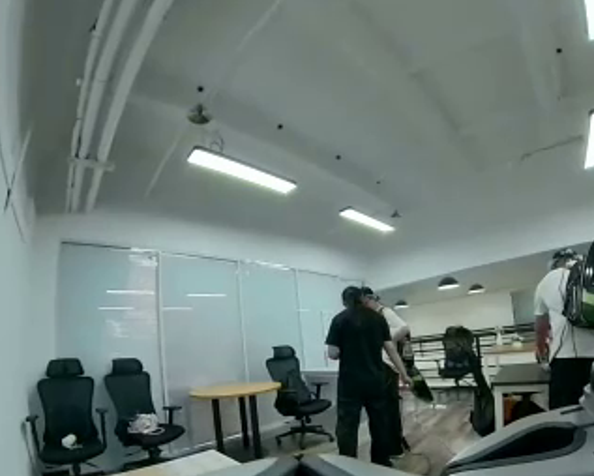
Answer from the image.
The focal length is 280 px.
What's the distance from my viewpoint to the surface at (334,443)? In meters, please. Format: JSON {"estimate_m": 2.53}
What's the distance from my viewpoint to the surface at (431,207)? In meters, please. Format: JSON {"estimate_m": 5.48}
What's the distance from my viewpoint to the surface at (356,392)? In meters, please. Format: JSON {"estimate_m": 1.78}
